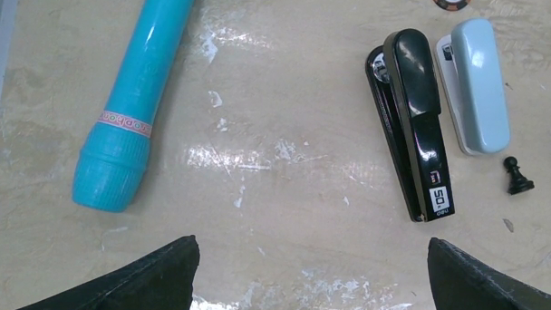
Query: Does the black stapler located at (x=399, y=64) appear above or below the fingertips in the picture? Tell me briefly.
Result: In the picture, the black stapler located at (x=399, y=64) is above the fingertips.
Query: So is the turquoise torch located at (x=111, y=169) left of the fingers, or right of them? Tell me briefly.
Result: Left.
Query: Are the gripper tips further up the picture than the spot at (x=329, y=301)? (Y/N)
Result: Y.
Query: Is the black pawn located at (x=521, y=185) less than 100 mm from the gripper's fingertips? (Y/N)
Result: N
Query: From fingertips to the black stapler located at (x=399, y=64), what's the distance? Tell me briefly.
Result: Distance is 170 mm.
